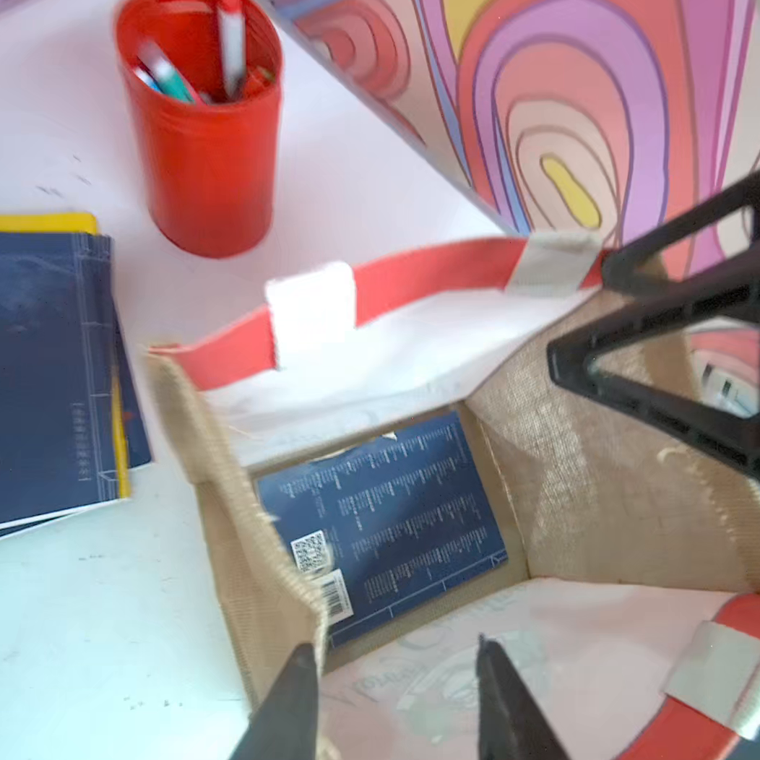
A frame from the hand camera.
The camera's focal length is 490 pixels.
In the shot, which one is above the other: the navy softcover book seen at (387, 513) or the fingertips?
the navy softcover book seen at (387, 513)

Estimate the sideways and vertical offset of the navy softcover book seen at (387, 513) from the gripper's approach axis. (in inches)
left: 0.2 inches; down: 7.0 inches

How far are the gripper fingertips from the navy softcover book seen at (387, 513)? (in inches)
12.4 inches

